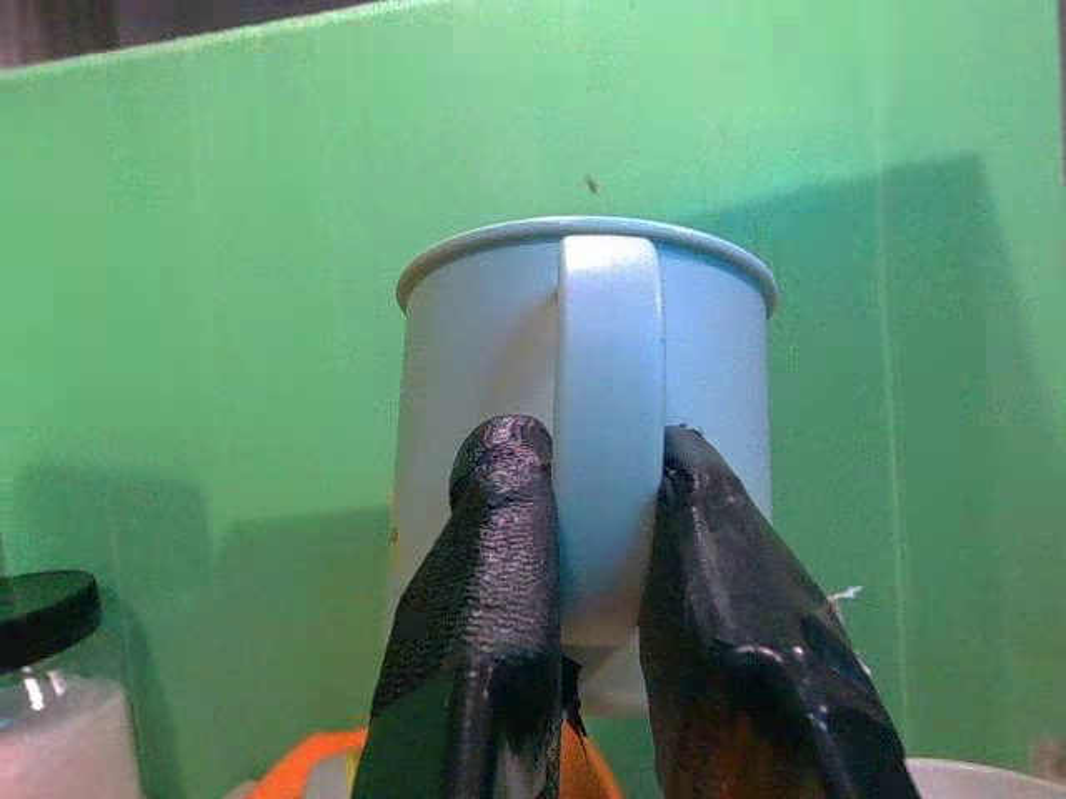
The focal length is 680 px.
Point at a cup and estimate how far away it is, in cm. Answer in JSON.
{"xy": [612, 328], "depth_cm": 8.3}
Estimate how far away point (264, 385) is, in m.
0.392
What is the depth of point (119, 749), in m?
0.365
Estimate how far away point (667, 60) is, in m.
0.361
